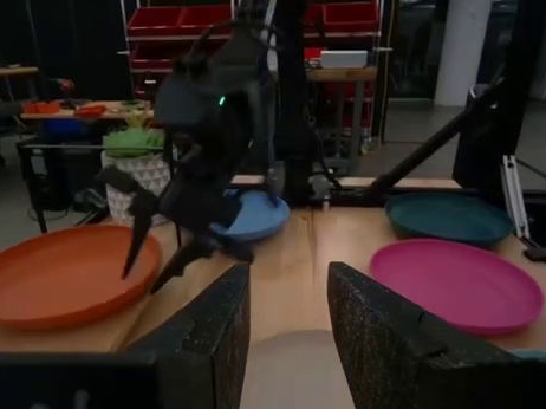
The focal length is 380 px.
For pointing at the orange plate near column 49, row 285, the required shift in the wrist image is down.
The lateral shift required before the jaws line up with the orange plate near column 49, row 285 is 0.259 m to the left.
